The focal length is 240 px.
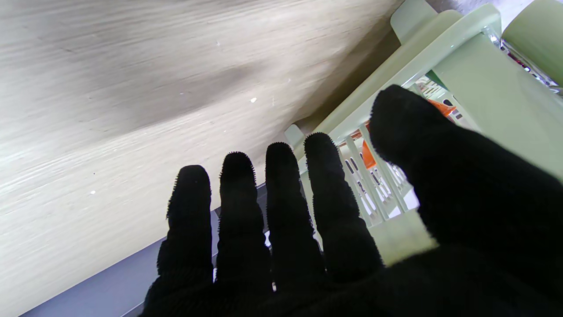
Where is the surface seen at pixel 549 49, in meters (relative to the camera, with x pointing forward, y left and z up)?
(0.239, -0.271, 0.109)

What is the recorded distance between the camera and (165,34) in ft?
0.377

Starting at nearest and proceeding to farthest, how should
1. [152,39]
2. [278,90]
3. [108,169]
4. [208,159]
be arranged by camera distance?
[152,39] < [108,169] < [278,90] < [208,159]

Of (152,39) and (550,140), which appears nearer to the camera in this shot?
(152,39)

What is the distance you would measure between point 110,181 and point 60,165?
50mm

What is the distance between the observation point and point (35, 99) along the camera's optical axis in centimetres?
10.7

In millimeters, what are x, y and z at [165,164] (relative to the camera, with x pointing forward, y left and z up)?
(226, 113, -7)

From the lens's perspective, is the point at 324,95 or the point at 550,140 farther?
the point at 324,95

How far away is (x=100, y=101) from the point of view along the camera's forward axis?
0.127 metres

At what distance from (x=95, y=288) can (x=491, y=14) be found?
0.671 m

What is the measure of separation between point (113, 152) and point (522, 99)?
28.2 cm

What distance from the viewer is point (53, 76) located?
0.103 metres

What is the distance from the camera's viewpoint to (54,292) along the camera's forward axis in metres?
0.389

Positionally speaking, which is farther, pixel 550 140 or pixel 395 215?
pixel 395 215

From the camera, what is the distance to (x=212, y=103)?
0.603 feet

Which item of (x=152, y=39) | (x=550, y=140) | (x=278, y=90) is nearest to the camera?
(x=152, y=39)

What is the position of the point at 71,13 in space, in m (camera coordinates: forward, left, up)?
(0.087, 0.079, 0.053)

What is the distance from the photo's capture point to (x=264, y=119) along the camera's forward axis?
0.264 m

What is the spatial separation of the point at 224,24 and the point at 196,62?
2.8 centimetres

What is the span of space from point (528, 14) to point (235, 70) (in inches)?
12.41

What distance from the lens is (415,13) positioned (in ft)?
0.684

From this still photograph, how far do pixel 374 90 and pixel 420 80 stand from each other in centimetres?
3.8

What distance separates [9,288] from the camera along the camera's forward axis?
10.81 inches
